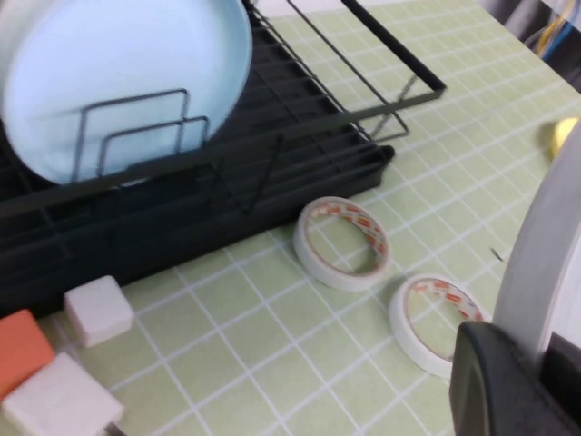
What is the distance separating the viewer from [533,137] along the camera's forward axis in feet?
2.525

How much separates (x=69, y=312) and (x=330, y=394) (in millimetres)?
198

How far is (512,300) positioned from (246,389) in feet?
1.042

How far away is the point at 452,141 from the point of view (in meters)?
0.696

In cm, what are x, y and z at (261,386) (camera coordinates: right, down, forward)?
(-1.9, 11.8, 40.2)

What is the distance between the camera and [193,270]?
0.445 meters

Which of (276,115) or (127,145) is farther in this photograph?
(276,115)

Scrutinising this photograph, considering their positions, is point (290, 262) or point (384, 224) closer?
point (290, 262)

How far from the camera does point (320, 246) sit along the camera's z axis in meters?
0.508

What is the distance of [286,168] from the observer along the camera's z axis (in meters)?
0.518

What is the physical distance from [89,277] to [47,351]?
2.48 inches

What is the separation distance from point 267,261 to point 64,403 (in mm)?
203

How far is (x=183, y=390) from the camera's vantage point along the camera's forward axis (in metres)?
0.382

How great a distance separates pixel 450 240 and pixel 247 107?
9.93 inches

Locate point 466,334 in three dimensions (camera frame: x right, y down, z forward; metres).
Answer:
(0.035, 0.021, 0.107)

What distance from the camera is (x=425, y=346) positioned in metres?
0.452

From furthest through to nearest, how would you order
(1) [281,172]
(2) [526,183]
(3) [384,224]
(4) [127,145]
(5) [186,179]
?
(2) [526,183], (3) [384,224], (1) [281,172], (5) [186,179], (4) [127,145]

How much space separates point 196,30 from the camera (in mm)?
408

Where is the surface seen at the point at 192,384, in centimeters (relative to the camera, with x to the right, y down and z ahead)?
(-6.6, 11.1, 38.6)

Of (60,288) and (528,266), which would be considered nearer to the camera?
(528,266)

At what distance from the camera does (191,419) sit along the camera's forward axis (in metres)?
0.371

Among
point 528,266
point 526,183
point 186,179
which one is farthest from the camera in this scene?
point 526,183

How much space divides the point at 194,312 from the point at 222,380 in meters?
0.057
